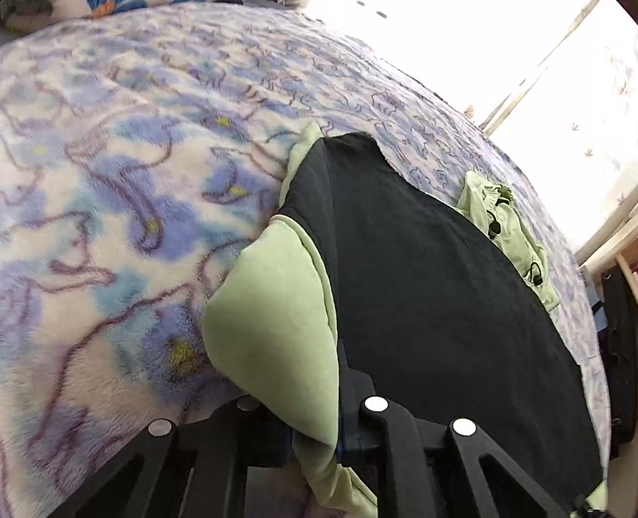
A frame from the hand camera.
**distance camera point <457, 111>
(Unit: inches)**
Roughly 39.5 inches

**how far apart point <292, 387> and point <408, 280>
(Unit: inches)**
Roughly 5.8 inches

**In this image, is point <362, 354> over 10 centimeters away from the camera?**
Yes

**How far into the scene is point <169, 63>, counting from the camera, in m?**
Roughly 0.244 meters

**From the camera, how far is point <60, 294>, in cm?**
Roughly 8.7 centimeters

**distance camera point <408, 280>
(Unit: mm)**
Roughly 196 millimeters

